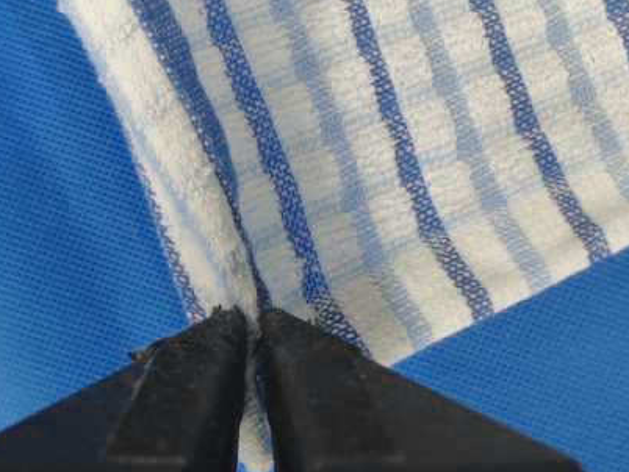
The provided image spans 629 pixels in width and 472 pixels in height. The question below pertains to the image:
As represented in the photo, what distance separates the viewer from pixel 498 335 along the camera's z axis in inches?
7.39

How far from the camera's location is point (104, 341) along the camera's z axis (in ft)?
0.597

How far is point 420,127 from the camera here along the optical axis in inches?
7.26

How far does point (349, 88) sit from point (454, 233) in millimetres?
32

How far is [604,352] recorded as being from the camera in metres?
0.185

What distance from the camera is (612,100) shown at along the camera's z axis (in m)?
0.187

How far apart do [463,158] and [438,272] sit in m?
0.021

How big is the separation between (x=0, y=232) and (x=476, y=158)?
0.086 m

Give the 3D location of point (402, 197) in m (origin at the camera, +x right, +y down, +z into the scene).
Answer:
(0.016, -0.007, 0.185)

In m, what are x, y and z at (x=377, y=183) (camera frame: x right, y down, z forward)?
(0.011, -0.009, 0.184)

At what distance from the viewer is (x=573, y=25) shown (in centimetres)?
18.6

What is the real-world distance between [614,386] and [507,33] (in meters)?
0.066

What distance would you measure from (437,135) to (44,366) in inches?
3.23

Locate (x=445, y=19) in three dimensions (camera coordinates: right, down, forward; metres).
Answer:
(0.023, -0.038, 0.184)

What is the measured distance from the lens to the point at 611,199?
187 millimetres

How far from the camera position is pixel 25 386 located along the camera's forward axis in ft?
0.592

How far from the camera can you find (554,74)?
0.611 ft

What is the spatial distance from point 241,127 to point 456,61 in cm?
4.0
